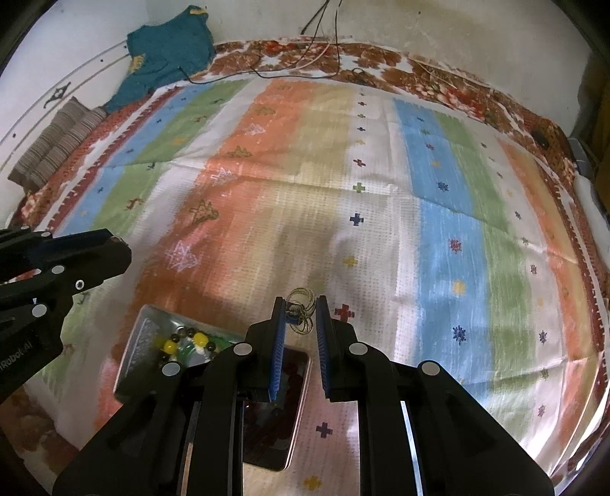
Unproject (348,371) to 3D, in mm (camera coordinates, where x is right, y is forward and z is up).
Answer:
(15, 73, -42)

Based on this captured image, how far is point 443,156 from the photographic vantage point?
1.197ft

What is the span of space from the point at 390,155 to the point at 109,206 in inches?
18.88

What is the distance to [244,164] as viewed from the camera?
0.33 m

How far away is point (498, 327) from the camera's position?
0.681ft

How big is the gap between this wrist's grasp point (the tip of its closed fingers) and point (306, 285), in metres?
0.11

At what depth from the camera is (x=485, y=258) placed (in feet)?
0.84

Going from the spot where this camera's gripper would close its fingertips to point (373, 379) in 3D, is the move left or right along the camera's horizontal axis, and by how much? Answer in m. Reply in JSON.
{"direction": "right", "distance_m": 0.021}

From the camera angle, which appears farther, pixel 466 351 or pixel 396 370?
pixel 466 351

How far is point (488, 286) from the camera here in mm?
236

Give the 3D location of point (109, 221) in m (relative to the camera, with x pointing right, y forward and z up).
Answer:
(-0.304, 0.270, 0.044)

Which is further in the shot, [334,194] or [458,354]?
[334,194]

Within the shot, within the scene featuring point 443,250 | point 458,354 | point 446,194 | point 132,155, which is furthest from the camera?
point 132,155

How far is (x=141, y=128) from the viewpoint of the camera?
41.3 centimetres

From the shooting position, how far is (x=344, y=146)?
0.35m

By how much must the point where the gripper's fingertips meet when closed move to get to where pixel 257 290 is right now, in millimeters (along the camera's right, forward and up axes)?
(-49, 105, -5)

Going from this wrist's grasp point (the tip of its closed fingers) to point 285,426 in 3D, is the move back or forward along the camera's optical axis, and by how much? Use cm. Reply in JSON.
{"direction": "forward", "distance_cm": 2.8}

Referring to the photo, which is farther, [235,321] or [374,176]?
[374,176]

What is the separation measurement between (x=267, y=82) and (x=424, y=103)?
0.43 metres

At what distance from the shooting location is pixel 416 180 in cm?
32.1

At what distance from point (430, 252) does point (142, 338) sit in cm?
31.5

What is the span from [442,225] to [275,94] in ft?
1.48

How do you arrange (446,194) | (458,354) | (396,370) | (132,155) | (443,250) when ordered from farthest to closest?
1. (132,155)
2. (446,194)
3. (443,250)
4. (458,354)
5. (396,370)

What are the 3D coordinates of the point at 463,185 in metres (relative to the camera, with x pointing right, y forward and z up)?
(0.276, 0.327, 0.111)

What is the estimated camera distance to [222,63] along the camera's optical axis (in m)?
0.60

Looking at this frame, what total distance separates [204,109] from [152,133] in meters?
0.13

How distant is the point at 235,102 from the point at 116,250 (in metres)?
0.48
